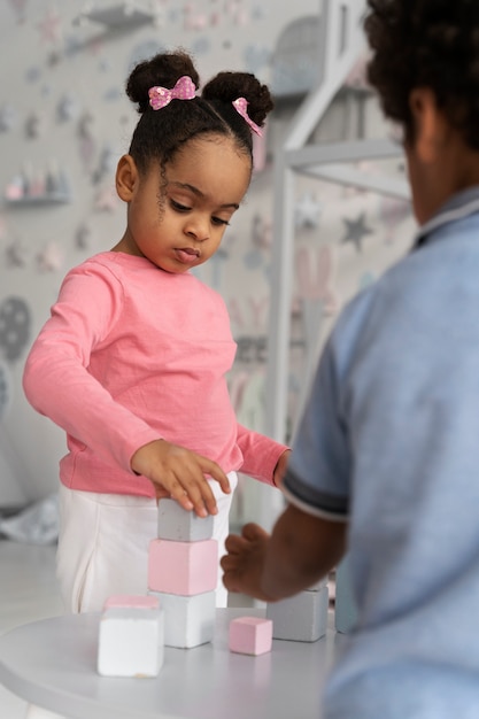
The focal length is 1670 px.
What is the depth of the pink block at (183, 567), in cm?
123.6
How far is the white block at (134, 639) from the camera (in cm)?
114.7
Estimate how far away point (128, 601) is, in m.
1.190
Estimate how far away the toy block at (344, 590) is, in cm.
132.1
